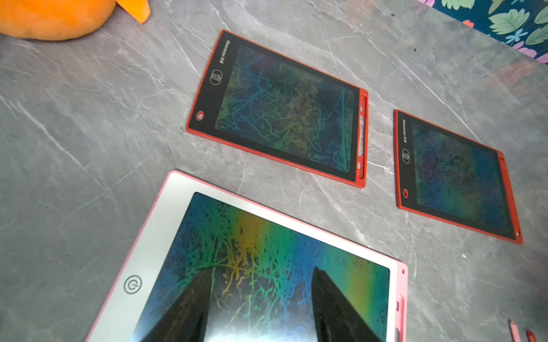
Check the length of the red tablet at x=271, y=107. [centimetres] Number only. 22.5
